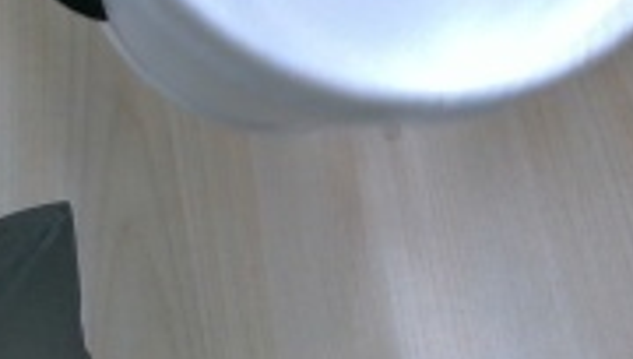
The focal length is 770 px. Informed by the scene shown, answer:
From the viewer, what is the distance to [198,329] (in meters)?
0.211

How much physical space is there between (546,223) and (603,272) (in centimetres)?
2.0

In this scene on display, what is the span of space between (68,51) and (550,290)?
0.163 m

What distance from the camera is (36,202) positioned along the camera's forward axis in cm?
22.4

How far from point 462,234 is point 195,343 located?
0.081 metres

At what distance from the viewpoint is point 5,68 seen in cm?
24.0

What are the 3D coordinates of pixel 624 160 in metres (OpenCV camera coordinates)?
(0.090, -0.006, 0.225)

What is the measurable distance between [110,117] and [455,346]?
12.2 centimetres

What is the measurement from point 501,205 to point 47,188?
0.133 m

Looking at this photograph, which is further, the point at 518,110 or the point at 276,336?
the point at 518,110

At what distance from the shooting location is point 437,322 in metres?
0.210

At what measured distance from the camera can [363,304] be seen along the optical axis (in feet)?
0.696

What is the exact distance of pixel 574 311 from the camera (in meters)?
0.210

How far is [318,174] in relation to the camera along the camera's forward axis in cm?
22.6

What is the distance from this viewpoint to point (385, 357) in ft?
0.680

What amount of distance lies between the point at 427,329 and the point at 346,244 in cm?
3.2

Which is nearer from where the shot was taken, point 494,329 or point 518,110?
point 494,329

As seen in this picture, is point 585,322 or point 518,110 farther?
point 518,110

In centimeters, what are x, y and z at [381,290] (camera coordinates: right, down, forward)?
(1.8, 3.1, 21.3)

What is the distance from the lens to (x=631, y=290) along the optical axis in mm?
212

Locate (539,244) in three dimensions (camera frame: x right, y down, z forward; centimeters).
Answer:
(6.3, 1.8, 21.7)
